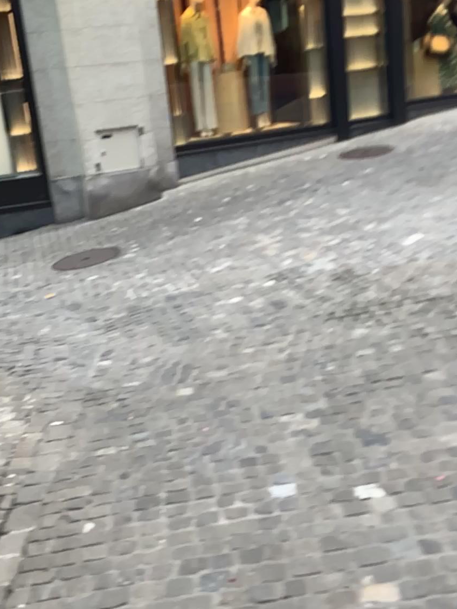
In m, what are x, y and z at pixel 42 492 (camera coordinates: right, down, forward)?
(-0.77, 0.78, 3.57)

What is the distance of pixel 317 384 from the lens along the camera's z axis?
13.6 ft

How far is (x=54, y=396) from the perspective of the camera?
4.70 m

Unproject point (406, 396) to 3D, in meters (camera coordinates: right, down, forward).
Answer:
(0.79, 0.41, 3.80)

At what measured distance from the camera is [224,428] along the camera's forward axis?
12.7 ft

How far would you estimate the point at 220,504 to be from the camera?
3189mm

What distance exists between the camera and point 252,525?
2997 mm

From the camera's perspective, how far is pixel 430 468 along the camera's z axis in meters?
3.13

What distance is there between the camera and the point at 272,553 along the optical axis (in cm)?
280

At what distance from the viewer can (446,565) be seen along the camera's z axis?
100 inches

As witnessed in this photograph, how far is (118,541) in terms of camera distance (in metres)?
3.08
